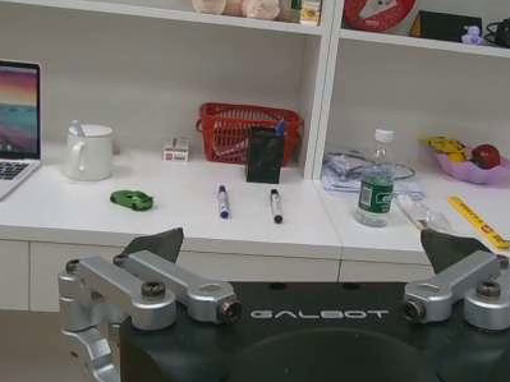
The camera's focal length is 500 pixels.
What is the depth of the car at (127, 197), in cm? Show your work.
Physical span ≈ 8.0 cm
Edge pixels: (112, 192), (153, 206)
Span in the image = √((153 - 112)² + (206 - 192)²) = 43 px
Depth = focal length × physical span / span in the image = 500 × 8.0 / 43 = 93.0 cm
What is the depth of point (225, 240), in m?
0.814
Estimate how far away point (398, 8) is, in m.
1.247
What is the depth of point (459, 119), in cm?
141.1
